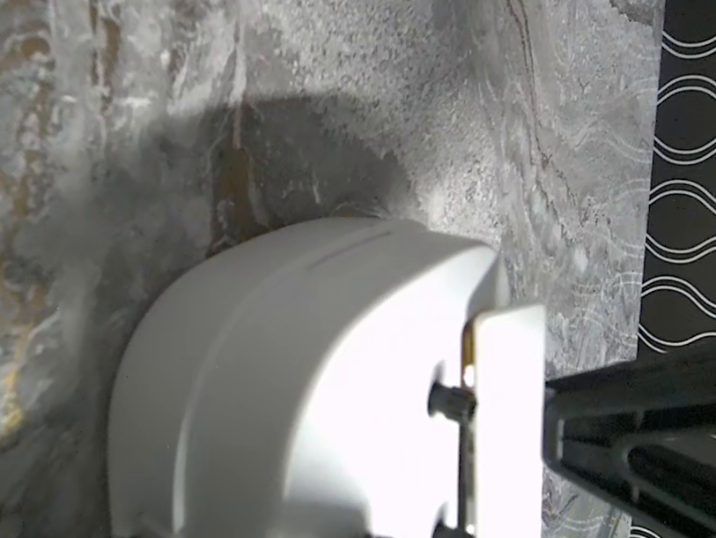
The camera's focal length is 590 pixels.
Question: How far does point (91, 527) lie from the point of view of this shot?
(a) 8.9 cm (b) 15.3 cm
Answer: a

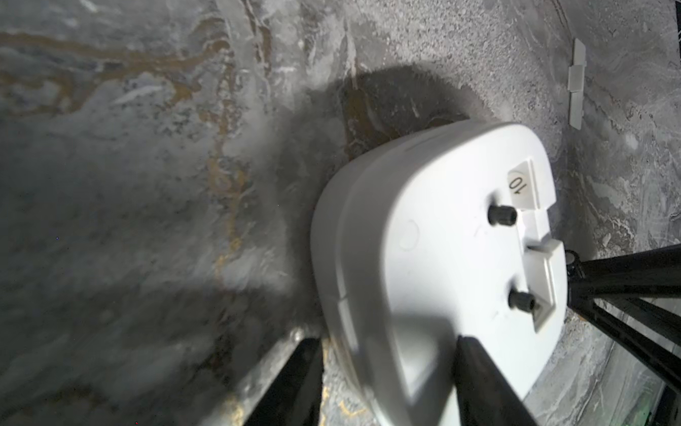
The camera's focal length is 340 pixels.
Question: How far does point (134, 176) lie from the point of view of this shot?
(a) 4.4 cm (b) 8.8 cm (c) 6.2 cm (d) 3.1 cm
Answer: b

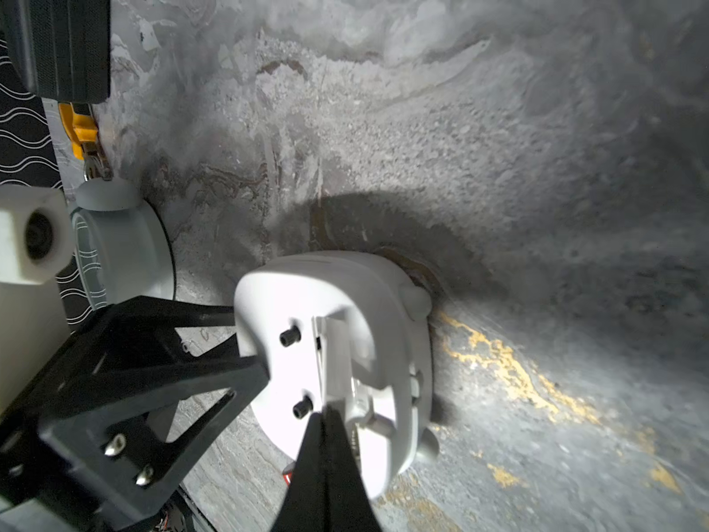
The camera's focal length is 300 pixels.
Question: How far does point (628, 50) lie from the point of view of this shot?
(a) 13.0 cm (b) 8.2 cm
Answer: b

